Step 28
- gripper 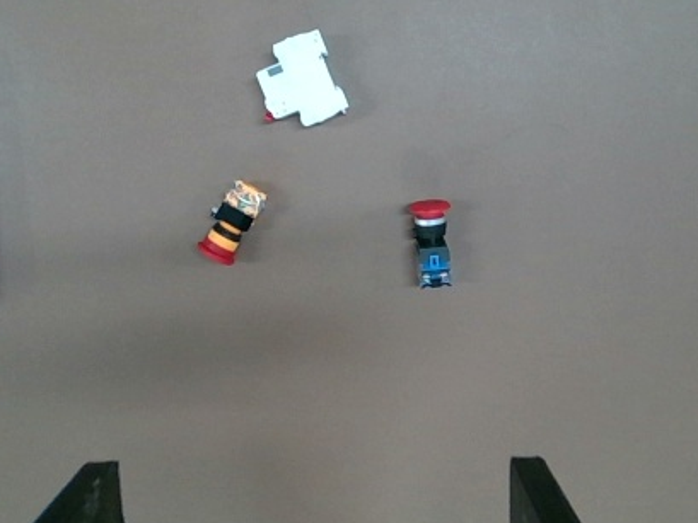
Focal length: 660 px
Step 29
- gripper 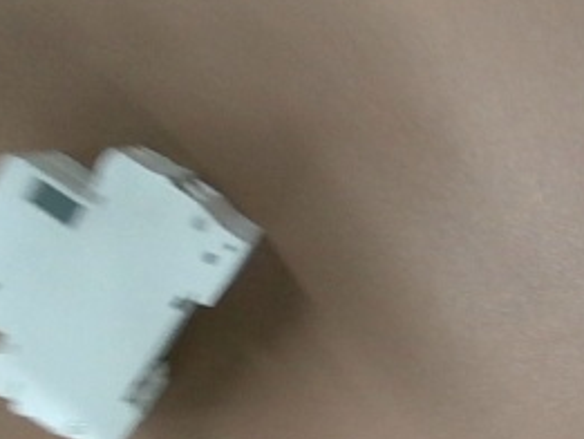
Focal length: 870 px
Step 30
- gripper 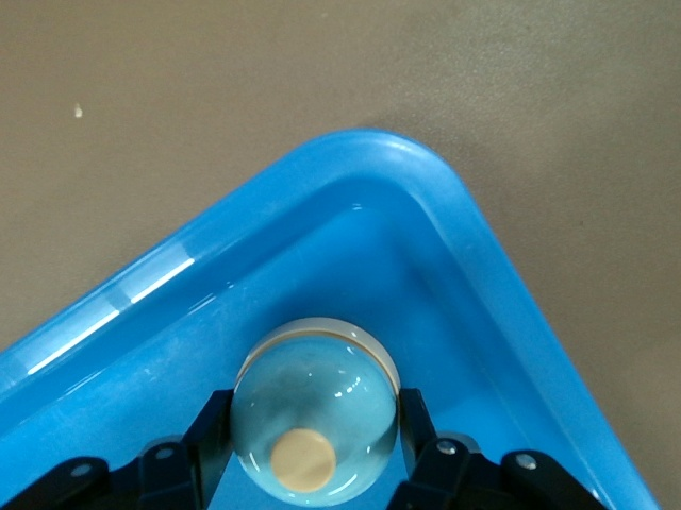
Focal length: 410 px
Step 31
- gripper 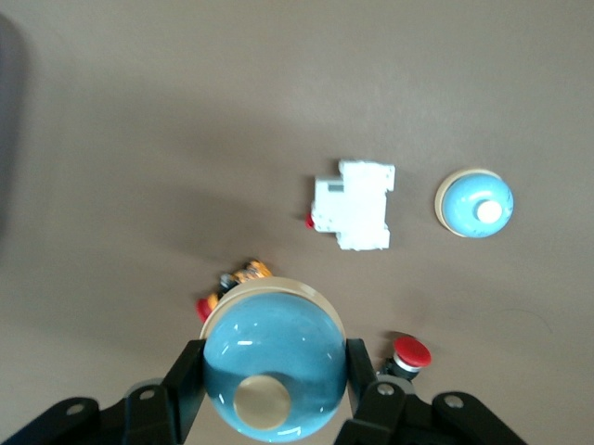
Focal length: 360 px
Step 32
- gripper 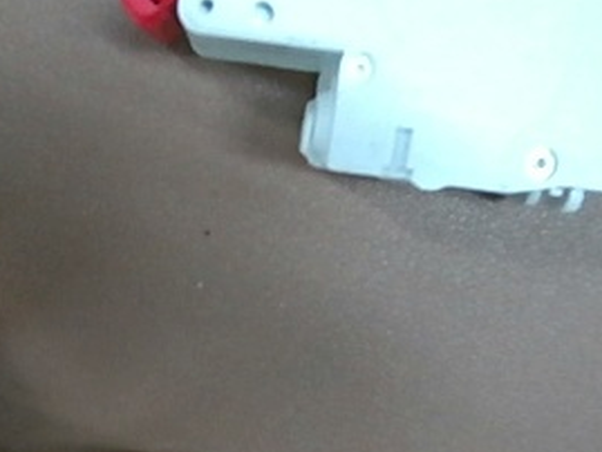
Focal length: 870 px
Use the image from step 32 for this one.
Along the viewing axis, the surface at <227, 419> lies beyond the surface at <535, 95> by 0.036 m.
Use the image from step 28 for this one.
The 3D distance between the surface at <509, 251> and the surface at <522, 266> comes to 0.021 m.
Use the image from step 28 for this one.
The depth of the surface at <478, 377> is 0.669 m.
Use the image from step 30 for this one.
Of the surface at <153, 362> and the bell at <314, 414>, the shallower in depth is the bell at <314, 414>.
